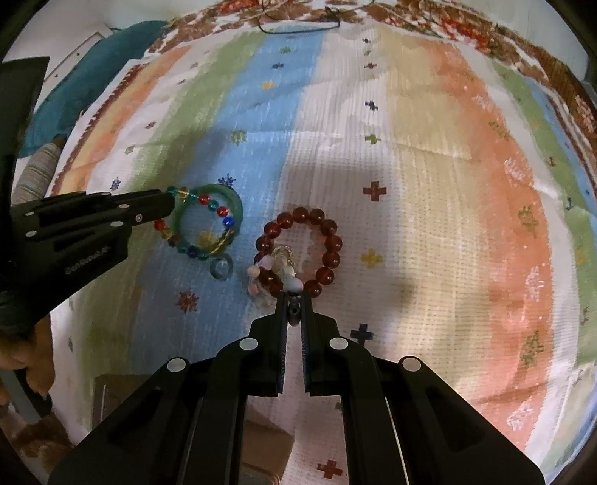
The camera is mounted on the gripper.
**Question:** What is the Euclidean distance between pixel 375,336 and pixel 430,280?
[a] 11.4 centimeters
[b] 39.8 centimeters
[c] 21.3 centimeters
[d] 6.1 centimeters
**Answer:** [d] 6.1 centimeters

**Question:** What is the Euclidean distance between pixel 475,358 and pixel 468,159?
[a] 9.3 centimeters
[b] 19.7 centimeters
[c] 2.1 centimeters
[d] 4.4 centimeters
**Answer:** [b] 19.7 centimeters

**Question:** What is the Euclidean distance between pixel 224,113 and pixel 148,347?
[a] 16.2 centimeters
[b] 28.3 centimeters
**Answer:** [b] 28.3 centimeters

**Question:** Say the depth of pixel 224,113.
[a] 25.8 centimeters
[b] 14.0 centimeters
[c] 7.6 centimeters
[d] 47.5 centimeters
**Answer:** [a] 25.8 centimeters

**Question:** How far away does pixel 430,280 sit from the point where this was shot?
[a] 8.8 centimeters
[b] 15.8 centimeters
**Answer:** [b] 15.8 centimeters

